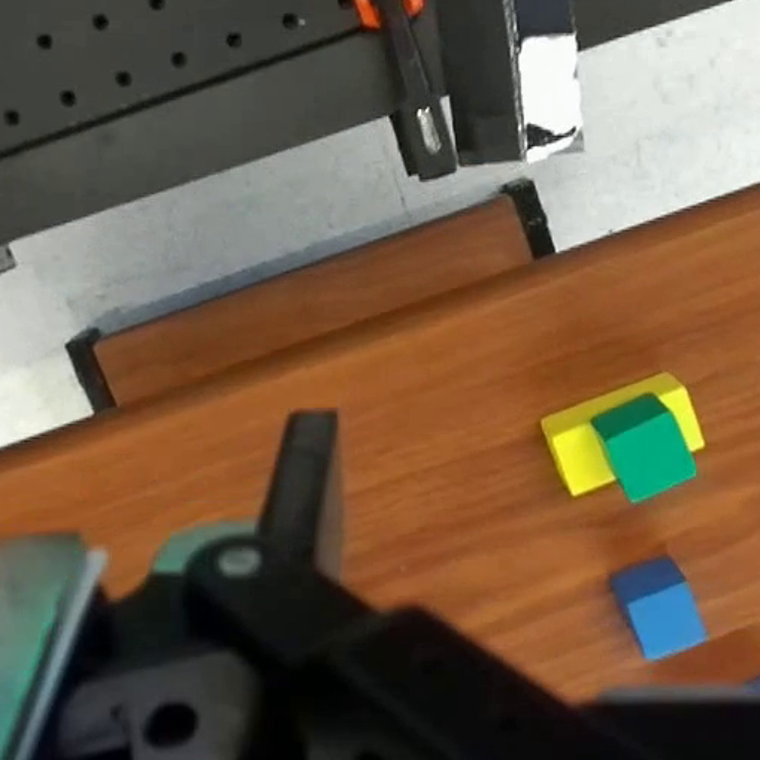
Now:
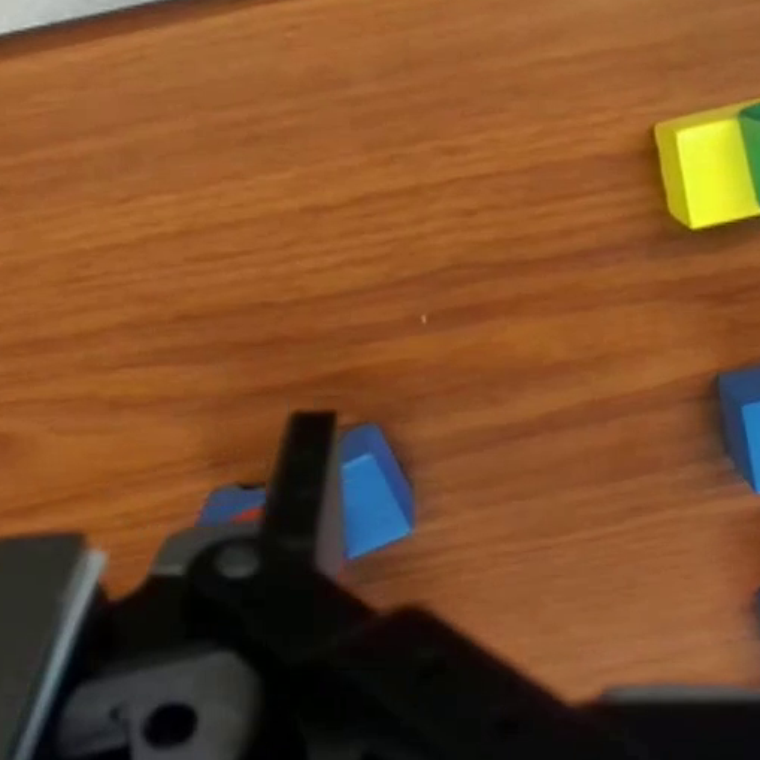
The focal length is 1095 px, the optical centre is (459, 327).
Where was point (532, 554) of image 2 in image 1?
hidden
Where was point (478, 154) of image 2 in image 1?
[424, 455]
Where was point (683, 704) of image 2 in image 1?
on the gripper
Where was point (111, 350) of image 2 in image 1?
hidden
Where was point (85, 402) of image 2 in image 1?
hidden
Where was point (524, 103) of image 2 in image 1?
[450, 418]
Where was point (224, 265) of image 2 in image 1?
hidden
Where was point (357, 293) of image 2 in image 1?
[355, 558]
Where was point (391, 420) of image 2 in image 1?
hidden
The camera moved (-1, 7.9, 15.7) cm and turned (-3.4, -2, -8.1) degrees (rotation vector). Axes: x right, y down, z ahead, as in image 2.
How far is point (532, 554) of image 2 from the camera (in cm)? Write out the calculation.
Same point in image 1: hidden, so can't triangulate
Depth: about 36.6 cm
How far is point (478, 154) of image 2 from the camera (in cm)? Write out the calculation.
Same point in image 1: (424, 455)
Lens distortion: small
With the camera's turn undone = (424, 455) rotated by (3.4, 2, 8.1) degrees = (449, 386)
Disparity in y = 386 - 154 = 232 px
Pixels from centre = 386 - 327 = 59 px
Depth = (focal length * move down - pixels from centre * move ahead) / disparity = (1095 * 7.9 - 59 * 15.7) / 232 = (8650.5 - 926.3) / 232 = 7724.2 / 232 = 33.3 cm
